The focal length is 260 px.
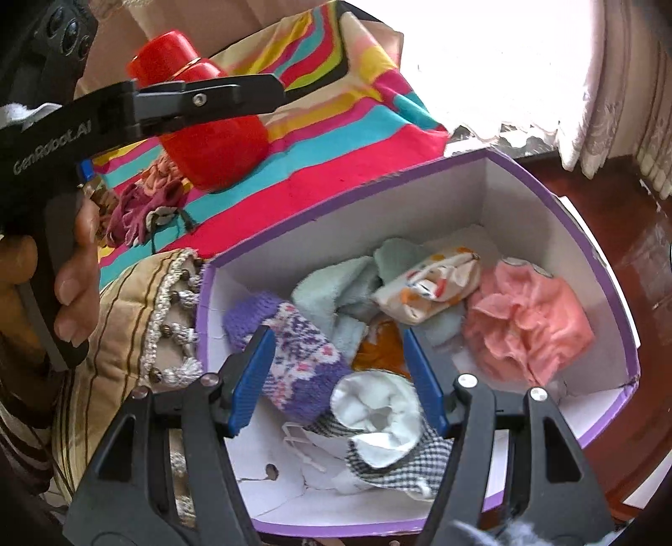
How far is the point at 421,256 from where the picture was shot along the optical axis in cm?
25.7

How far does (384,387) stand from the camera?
153 mm

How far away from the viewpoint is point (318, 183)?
0.25m

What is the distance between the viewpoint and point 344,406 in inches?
6.53

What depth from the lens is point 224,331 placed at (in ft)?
0.71

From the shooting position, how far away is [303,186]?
259 mm

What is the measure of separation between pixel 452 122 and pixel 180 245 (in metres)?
0.93

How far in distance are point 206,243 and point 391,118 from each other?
259 mm

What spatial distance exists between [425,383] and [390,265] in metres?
0.17

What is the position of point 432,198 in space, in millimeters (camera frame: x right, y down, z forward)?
(89, -61, 229)

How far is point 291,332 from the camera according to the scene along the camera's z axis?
21.3cm

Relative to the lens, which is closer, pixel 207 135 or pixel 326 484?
pixel 326 484

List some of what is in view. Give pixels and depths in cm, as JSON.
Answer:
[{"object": "pale green towel", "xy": [336, 290], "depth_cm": 24.3}, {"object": "striped cover", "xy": [336, 139], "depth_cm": 28.6}, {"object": "beige fringed cushion", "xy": [139, 311], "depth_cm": 16.8}, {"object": "fruit-print pouch", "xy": [429, 286], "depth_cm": 20.2}, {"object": "purple-rimmed white box", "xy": [496, 202], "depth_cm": 22.5}, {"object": "pink cloth", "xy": [529, 324], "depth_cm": 15.2}]

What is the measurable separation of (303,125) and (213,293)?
26.3 cm

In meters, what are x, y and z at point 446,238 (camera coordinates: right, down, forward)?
(0.123, -0.029, 0.277)

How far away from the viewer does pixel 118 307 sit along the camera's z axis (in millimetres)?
165

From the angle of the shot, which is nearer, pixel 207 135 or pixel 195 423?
pixel 195 423

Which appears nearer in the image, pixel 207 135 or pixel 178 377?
pixel 178 377
